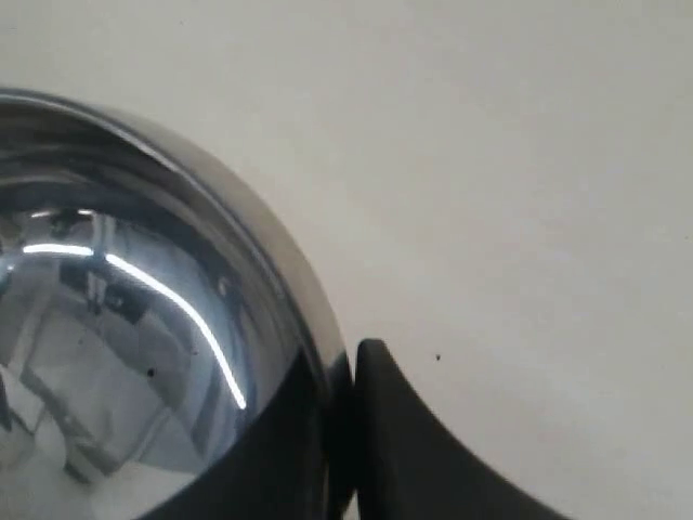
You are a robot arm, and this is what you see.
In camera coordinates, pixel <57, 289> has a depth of 14.3 centimeters.
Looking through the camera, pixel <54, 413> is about 14.1 centimeters away.
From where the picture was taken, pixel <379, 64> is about 25.0 centimeters away.
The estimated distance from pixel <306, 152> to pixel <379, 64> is 5.3 centimeters.
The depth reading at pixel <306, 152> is 25.3 centimeters.
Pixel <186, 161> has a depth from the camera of 26.5 centimeters.
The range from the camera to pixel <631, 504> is 21.3 centimeters.
